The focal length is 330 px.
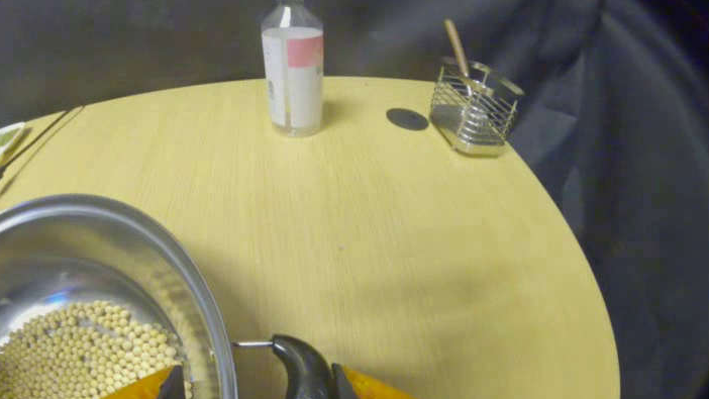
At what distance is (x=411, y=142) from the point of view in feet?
1.24

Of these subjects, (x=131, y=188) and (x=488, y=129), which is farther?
(x=488, y=129)

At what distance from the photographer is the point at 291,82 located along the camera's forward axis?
307 millimetres

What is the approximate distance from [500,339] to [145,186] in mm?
357

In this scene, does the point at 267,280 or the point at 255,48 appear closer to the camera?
the point at 267,280

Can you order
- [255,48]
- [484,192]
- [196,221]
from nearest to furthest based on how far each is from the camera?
1. [196,221]
2. [484,192]
3. [255,48]

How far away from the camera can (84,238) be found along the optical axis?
0.16 metres

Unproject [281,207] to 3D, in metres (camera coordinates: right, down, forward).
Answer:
(-0.063, 0.008, 0.277)

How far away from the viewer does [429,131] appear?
406 millimetres

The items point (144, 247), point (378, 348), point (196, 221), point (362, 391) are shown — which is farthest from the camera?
point (196, 221)

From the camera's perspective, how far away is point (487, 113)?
1.100 ft

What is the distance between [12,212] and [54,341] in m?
0.12

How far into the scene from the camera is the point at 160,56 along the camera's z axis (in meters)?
0.39

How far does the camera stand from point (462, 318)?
22.4 cm

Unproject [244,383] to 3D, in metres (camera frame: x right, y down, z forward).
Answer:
(-0.061, 0.130, 0.164)

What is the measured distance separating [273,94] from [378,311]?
259 millimetres

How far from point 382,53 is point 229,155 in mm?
324

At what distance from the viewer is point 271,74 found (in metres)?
0.31

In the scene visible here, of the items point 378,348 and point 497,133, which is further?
point 497,133

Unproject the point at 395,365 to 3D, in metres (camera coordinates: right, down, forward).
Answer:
(0.035, 0.120, 0.191)

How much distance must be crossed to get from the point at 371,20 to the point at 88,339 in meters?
0.55

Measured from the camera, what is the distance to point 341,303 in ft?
0.72

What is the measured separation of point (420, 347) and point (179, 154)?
317mm
